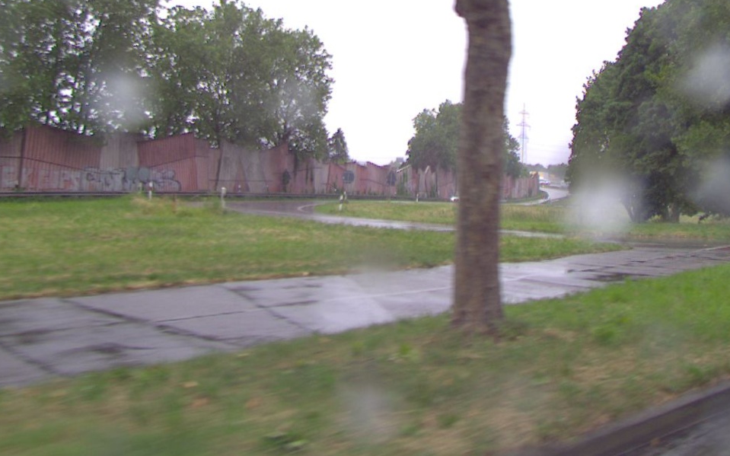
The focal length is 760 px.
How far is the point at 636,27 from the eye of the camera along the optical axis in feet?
161

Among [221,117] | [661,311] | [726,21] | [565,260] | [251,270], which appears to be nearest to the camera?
[661,311]

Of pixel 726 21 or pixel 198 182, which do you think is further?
pixel 198 182

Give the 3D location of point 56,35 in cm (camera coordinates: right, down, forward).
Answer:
(-1885, -1131, 4555)

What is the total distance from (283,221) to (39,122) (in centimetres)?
2792

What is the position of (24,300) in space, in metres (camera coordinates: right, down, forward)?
(-3.98, 0.81, 8.88)

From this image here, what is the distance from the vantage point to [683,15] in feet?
121

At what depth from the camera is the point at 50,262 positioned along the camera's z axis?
42.1 ft

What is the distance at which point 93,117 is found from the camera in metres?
47.6

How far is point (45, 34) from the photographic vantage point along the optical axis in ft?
155

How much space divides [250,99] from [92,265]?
2131 inches

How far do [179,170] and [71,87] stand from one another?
13311mm

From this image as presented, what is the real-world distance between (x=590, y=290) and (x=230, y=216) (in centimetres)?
1785

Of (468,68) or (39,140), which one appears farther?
(39,140)

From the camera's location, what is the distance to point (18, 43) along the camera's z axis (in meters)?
44.5

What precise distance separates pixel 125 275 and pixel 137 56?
48.0 meters

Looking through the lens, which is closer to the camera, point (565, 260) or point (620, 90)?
point (565, 260)

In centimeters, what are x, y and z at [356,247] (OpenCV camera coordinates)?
(-19, 40, 1674)

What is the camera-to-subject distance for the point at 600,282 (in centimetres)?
1188

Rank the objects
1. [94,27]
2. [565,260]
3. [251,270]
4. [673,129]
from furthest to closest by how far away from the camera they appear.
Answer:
[94,27], [673,129], [565,260], [251,270]

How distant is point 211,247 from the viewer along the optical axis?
16232 millimetres

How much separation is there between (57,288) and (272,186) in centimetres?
6382

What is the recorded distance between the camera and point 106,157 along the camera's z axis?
169ft
